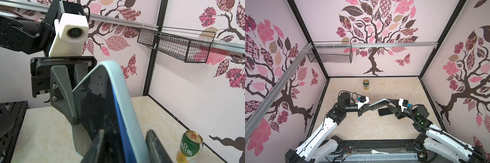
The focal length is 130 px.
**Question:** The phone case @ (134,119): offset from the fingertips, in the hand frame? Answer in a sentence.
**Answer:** Your fingertips get to the phone case @ (134,119) if you move the hand 0.7 centimetres to the right, 2.4 centimetres up and 0.6 centimetres back.

